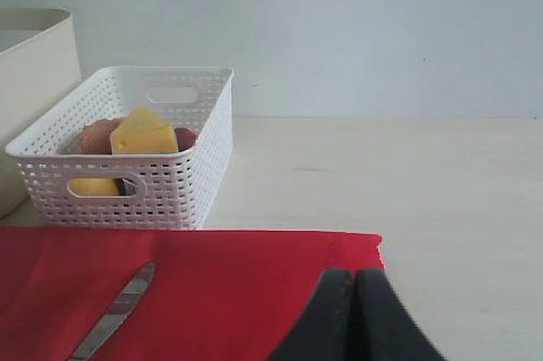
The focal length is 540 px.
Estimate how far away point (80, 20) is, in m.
0.651
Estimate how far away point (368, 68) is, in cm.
67.6
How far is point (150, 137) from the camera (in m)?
0.469
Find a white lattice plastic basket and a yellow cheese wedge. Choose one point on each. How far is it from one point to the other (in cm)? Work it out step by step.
White lattice plastic basket: at (178, 183), depth ~ 43.9 cm
Yellow cheese wedge: at (144, 131), depth ~ 46.8 cm
Offset in the image plane ~ 5.7 cm
Depth offset = 46.8 - 43.9 = 2.9 cm
Distance = sqrt(offset in the image plane**2 + depth offset**2) = sqrt(5.7**2 + 2.9**2) = 6.4 cm
